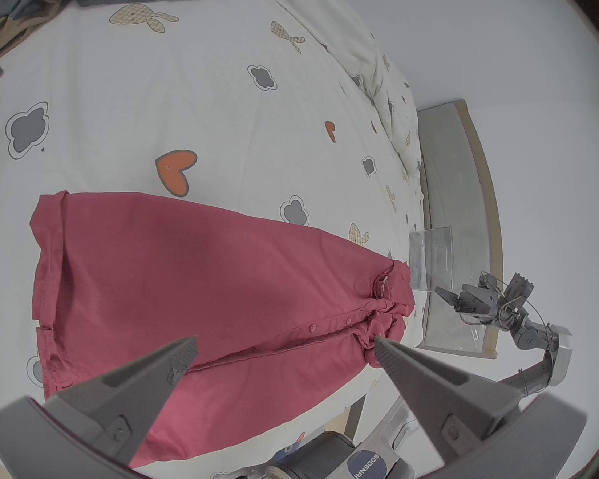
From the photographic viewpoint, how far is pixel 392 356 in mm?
75

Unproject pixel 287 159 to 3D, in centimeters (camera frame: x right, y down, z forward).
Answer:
(-1.3, -10.1, 22.6)

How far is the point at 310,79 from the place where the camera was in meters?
0.28

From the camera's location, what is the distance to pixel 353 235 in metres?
0.33

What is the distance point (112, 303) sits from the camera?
8.4 cm

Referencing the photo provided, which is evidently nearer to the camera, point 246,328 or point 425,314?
point 246,328

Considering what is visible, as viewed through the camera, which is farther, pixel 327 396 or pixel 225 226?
pixel 327 396

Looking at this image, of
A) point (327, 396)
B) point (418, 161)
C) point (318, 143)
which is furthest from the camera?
point (418, 161)

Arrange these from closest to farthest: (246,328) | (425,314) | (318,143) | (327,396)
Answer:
1. (246,328)
2. (327,396)
3. (318,143)
4. (425,314)

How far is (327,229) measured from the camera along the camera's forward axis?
273 millimetres

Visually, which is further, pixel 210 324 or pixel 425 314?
pixel 425 314

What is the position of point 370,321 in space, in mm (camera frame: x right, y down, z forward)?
(132, 149, 317)

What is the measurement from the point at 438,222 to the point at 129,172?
1.24 metres

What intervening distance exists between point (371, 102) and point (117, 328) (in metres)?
0.74

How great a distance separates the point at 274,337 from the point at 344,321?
0.475ft

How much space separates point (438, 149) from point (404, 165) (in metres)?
0.62

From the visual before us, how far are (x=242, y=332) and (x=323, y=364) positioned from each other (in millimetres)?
146

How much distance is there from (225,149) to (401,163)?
2.332 ft

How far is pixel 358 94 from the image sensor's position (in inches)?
17.45

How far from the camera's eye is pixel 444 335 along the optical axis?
749 millimetres

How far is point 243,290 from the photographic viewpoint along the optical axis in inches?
6.41

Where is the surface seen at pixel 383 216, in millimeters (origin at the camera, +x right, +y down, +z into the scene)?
(205, -56, 444)

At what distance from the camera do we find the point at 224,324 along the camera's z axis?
14.3 cm
